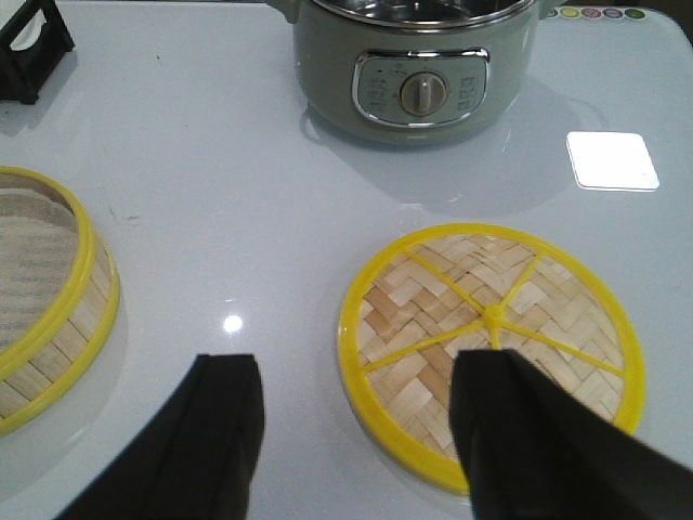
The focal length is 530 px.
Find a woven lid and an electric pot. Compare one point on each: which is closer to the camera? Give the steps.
Woven lid: pixel (453, 287), depth: about 40.8 cm
Electric pot: pixel (397, 70), depth: about 45.8 cm
Depths: 40.8 < 45.8
Closer: woven lid
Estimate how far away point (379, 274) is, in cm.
43.2
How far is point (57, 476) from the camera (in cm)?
35.9
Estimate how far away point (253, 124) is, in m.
0.585
